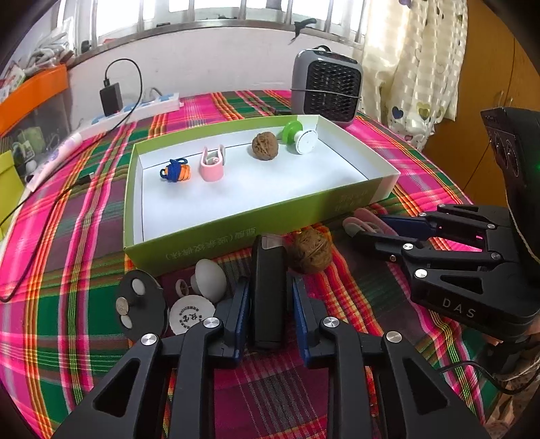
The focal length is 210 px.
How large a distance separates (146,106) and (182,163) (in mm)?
268

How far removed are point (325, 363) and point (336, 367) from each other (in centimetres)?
1.2

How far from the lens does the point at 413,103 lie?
52.7 cm

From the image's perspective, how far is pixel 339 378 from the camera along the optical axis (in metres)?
0.049

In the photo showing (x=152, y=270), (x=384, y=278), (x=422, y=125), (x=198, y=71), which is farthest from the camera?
(x=422, y=125)

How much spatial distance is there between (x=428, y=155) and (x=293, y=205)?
1.065m

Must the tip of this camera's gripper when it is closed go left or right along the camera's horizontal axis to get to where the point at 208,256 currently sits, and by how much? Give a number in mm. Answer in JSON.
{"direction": "left", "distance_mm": 40}

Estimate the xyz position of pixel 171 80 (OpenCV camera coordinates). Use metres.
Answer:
(-0.263, -0.400, 0.405)

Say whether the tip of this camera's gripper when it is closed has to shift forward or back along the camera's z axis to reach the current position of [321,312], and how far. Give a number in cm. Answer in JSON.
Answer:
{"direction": "back", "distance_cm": 4.3}

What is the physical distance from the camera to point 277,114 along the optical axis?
12.74 inches

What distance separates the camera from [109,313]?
101 mm

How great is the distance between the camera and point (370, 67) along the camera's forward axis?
1.582 ft

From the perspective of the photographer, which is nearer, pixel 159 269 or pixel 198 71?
pixel 159 269

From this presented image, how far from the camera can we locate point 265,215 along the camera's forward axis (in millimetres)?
127

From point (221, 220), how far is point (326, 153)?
19.0 cm

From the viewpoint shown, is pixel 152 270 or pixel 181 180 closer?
pixel 152 270

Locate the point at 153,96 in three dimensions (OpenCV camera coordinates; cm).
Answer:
(-25.4, -29.0, 33.0)

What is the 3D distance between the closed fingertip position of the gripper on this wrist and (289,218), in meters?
0.045

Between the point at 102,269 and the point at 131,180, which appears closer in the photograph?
the point at 102,269

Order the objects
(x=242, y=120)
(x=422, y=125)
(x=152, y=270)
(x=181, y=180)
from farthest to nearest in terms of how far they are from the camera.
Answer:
(x=422, y=125)
(x=242, y=120)
(x=181, y=180)
(x=152, y=270)

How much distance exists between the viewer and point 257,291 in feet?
0.333

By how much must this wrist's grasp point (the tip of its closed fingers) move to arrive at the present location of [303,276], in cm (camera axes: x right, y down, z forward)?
(2.2, -0.3, 0.5)

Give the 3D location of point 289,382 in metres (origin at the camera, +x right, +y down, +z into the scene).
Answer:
(0.010, 0.084, 0.092)

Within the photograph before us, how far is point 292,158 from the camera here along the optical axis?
0.229 m

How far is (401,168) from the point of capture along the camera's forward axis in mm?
256

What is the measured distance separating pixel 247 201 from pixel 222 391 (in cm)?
14.4

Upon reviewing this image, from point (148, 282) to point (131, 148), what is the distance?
0.240 metres
